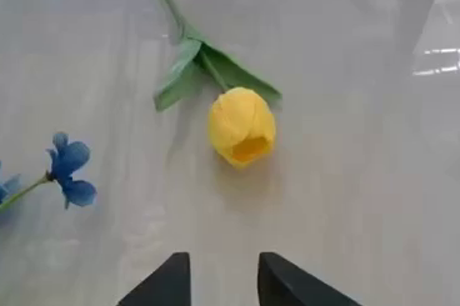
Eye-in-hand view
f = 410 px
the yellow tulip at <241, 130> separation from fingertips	9.6 cm
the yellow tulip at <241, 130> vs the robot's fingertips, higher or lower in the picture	higher
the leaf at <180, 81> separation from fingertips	17.8 cm
